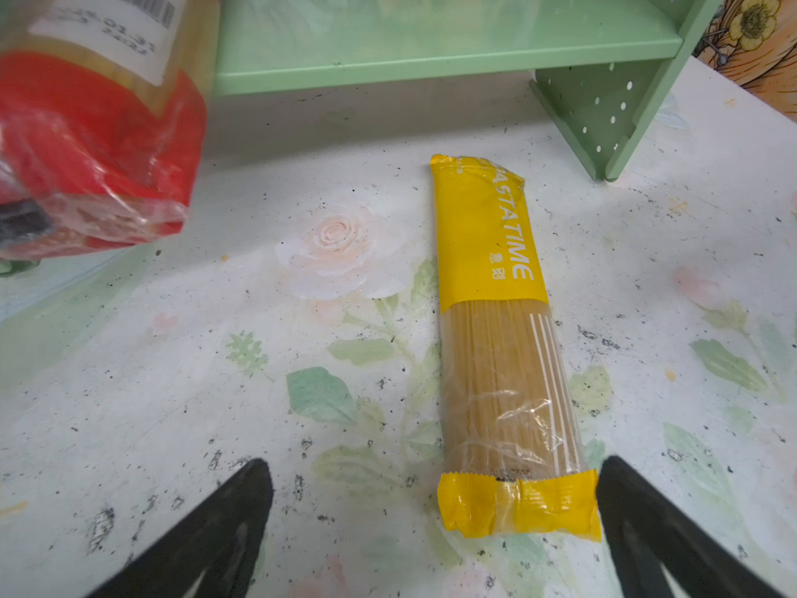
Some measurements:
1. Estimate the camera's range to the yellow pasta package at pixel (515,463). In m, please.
Along the camera's viewing axis, the yellow pasta package at pixel (515,463) is 0.172 m out.
